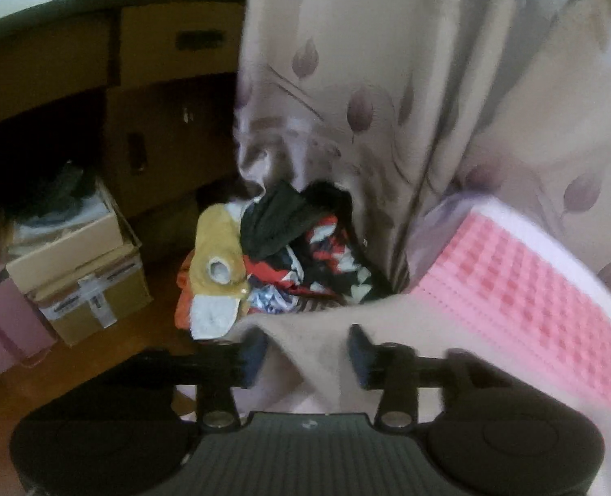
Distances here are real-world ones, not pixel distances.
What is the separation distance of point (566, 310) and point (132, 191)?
2.438ft

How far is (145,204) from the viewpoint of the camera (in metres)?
0.60

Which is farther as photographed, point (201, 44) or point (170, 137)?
point (170, 137)

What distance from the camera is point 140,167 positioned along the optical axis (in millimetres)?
551

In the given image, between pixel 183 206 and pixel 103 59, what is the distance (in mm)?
445

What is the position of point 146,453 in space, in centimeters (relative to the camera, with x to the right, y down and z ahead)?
(-3.1, 4.0, 4.3)

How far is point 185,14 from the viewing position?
0.36m

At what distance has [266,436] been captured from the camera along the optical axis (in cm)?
5.3

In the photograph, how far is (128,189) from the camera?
1.828 feet

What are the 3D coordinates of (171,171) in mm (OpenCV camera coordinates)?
(-293, -169, 604)

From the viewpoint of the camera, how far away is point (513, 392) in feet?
0.19

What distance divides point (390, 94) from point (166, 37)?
378mm

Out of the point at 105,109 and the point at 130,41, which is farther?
the point at 105,109

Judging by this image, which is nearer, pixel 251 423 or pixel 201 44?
pixel 251 423

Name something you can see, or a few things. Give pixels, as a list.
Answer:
- leaf-print curtain [373, 90]
- pale garment [312, 330]
- bed [528, 297]

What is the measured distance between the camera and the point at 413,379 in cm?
7.7

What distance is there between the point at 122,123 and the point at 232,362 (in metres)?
0.57

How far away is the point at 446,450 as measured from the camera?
0.149 feet
